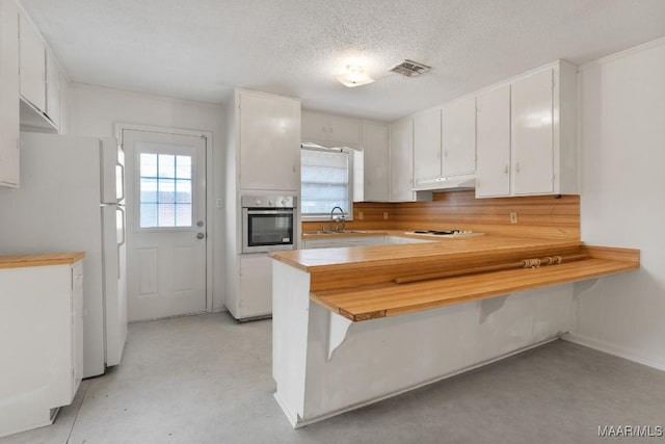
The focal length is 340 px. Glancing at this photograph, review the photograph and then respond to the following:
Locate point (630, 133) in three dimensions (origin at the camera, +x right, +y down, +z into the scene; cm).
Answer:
(238, -71, 269)

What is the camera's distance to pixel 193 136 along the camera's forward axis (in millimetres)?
3947

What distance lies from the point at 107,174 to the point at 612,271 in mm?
3713

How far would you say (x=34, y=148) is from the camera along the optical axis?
2205mm

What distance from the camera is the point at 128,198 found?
363 cm

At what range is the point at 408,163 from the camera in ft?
15.0

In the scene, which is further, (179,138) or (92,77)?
(179,138)

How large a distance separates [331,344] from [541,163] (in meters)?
2.51

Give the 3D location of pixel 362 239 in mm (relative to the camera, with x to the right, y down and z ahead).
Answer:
(378, 225, 4297)

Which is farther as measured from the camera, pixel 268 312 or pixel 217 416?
pixel 268 312

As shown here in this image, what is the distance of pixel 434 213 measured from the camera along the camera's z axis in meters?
4.61

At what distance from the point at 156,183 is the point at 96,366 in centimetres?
201

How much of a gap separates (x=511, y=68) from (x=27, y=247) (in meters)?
3.99

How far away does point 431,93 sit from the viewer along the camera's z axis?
366 cm

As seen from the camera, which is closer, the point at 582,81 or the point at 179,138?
the point at 582,81

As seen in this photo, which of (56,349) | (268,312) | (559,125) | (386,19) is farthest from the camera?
(268,312)

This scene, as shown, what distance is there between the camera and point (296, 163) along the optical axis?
12.7 feet

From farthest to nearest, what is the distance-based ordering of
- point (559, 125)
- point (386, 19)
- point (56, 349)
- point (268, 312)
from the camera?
point (268, 312), point (559, 125), point (386, 19), point (56, 349)

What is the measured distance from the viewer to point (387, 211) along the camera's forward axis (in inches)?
205

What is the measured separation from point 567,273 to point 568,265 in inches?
15.8

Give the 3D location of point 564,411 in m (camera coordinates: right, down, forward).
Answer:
(1.39, 1.13, 2.02)

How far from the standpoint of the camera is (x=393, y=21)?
226 centimetres

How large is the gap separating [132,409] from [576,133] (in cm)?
399
